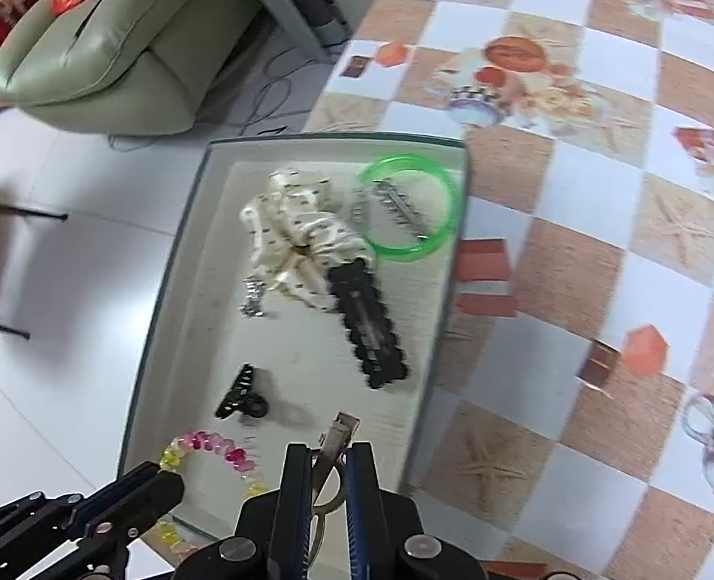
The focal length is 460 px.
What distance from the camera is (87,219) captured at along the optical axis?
134.5 centimetres

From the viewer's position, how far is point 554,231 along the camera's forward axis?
28.1 centimetres

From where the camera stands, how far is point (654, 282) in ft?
0.818

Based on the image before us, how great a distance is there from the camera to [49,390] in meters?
1.227

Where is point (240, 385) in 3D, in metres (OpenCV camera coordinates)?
(-0.080, 0.065, 0.307)

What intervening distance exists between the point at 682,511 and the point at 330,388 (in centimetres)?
24.5

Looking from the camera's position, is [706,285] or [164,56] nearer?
[706,285]

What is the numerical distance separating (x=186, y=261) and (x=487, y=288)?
22.9 centimetres

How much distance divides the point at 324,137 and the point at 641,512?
0.326 meters

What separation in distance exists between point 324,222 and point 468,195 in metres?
0.100

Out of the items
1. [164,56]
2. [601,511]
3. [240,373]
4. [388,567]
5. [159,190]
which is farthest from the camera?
[159,190]

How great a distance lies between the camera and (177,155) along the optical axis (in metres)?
1.246

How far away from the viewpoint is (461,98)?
33.0 centimetres

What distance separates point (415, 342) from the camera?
0.950 feet

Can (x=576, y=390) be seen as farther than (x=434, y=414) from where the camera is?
No

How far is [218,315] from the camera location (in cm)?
34.5

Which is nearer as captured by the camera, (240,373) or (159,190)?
(240,373)

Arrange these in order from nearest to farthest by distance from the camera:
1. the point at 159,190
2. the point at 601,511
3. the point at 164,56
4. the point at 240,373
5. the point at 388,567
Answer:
the point at 388,567
the point at 601,511
the point at 240,373
the point at 164,56
the point at 159,190

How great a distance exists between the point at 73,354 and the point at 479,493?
53.03 inches

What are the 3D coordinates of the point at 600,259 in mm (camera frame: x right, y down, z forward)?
(155, -23, 265)

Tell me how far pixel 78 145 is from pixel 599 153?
1.803 m

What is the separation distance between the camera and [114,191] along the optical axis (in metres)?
1.324

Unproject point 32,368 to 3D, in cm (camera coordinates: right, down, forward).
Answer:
(-110.9, 24.1, 128.9)
